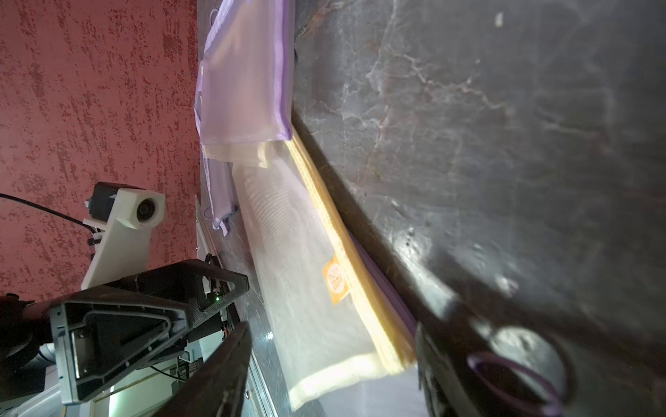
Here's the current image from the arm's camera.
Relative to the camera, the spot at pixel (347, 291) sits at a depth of 0.130m.
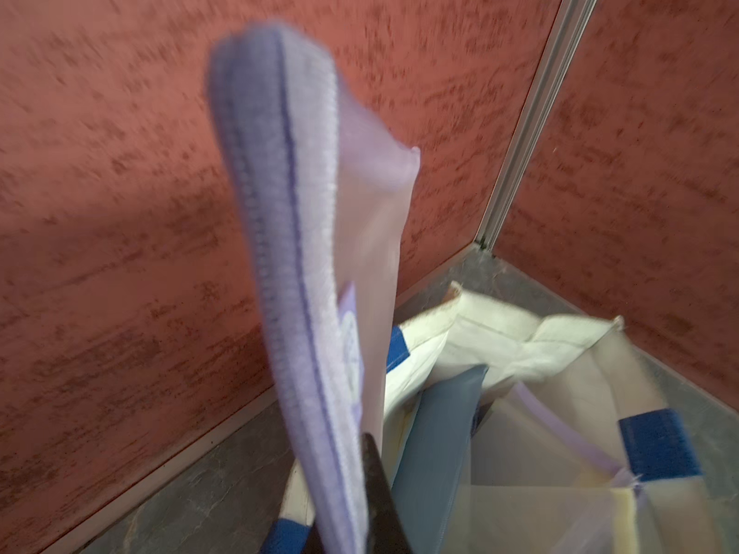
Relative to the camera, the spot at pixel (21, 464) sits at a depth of 0.247m.
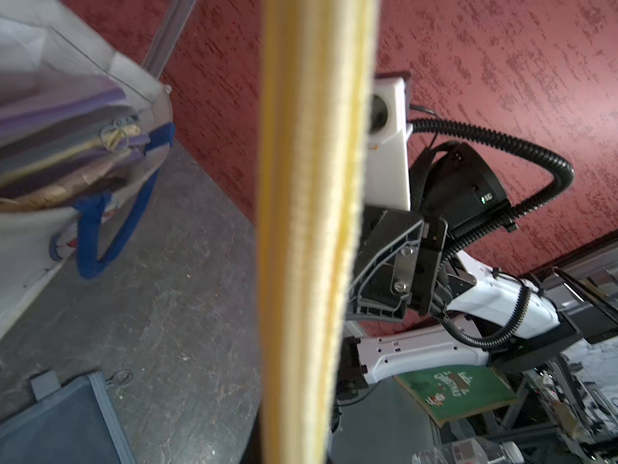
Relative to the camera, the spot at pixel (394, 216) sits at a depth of 0.167m.
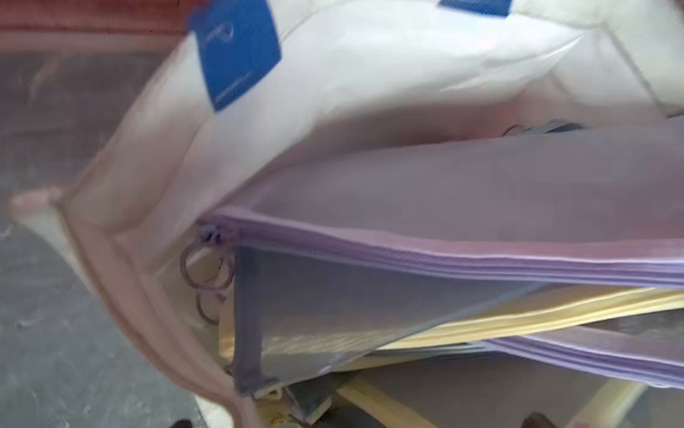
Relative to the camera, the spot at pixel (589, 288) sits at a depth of 0.141m.
